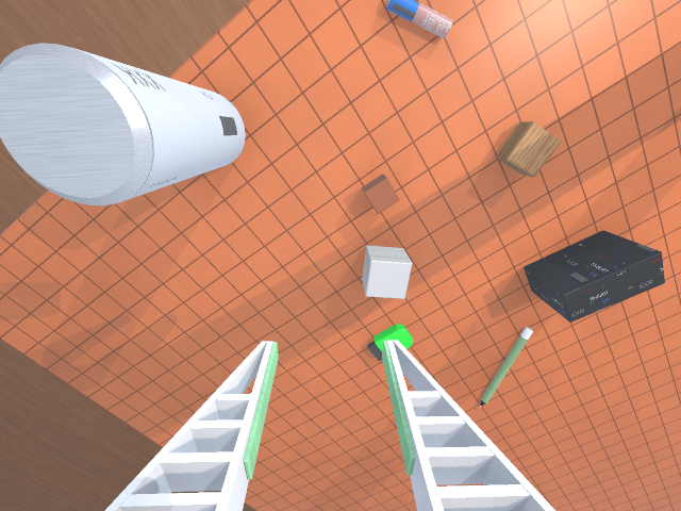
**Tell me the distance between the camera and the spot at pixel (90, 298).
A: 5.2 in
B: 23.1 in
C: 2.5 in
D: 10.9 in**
D

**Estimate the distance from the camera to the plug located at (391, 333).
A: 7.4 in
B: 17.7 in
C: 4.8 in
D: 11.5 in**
D

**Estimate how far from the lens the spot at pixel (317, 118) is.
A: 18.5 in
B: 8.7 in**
B

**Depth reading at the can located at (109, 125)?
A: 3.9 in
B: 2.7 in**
A

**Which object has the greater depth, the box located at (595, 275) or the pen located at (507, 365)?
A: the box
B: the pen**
B

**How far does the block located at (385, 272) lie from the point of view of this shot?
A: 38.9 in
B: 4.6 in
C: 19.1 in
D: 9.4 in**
D

